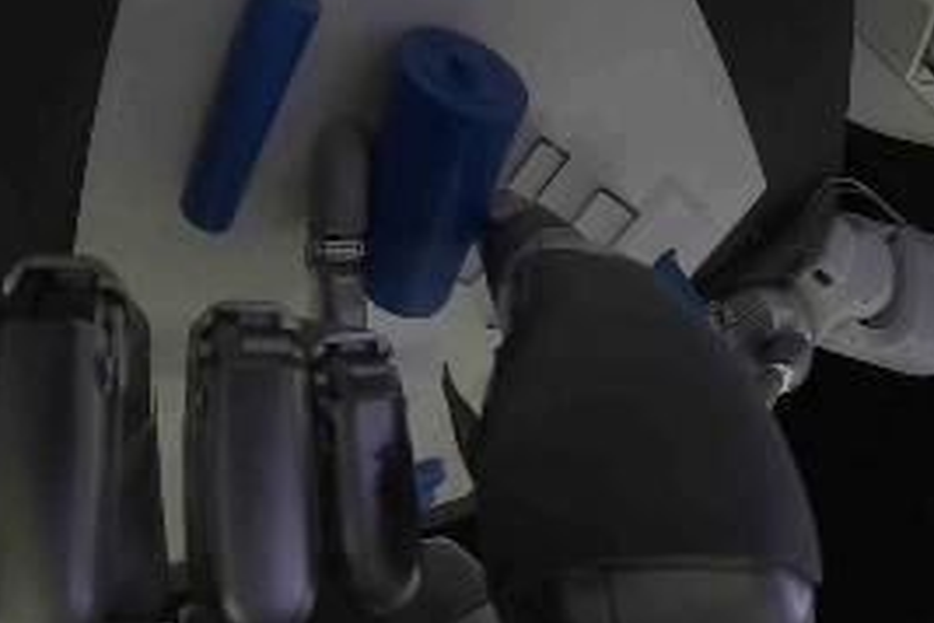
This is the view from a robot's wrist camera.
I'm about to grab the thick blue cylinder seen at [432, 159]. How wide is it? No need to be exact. 3 cm
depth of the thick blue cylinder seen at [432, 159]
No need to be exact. 11 cm
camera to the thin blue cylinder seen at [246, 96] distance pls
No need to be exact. 9 cm
